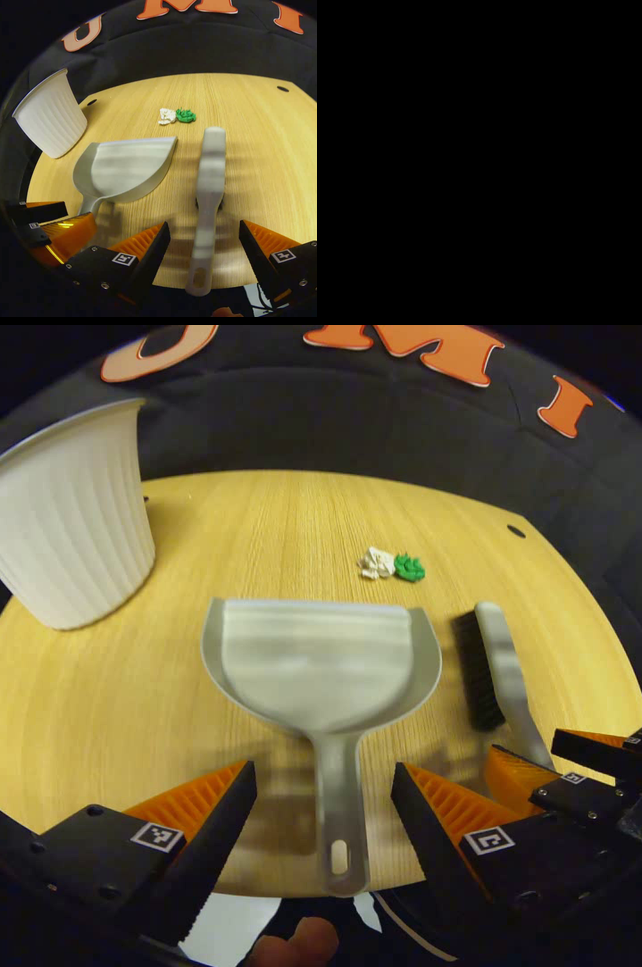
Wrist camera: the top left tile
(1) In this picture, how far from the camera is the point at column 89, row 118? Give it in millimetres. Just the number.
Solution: 431
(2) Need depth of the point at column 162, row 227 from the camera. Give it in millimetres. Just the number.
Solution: 129
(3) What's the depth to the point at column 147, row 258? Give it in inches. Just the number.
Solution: 3.1
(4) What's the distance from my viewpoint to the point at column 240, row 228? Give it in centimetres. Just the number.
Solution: 11.2
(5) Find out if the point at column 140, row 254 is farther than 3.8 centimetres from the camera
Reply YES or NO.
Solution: YES
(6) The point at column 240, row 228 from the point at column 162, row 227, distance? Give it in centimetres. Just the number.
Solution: 8.3
